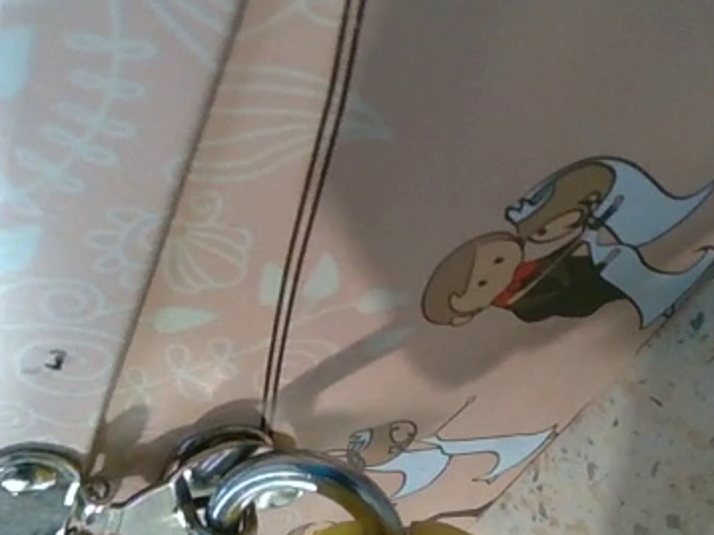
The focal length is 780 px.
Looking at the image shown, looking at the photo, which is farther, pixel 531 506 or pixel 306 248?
pixel 531 506

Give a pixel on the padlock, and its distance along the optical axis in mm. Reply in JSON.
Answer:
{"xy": [286, 484], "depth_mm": 91}

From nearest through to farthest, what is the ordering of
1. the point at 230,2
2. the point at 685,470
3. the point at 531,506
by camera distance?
the point at 230,2 < the point at 685,470 < the point at 531,506

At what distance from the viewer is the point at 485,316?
0.311 feet

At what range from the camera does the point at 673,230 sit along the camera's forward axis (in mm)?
91

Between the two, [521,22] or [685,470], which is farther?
[685,470]

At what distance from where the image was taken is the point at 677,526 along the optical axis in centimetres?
10.0

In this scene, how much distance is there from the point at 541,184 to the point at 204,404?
1.79 inches

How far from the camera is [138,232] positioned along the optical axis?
67 millimetres

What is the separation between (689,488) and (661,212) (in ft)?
0.122

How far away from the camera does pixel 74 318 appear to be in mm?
71

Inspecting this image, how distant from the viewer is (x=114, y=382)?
7.8 cm

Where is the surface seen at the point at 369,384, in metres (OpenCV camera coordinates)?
(0.002, 0.015, 0.099)

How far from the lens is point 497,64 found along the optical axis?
7.0 centimetres

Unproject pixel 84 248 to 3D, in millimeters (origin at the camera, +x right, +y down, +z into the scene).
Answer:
(-23, -2, 67)

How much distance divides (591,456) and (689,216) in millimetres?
42

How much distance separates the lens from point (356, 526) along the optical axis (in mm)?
88
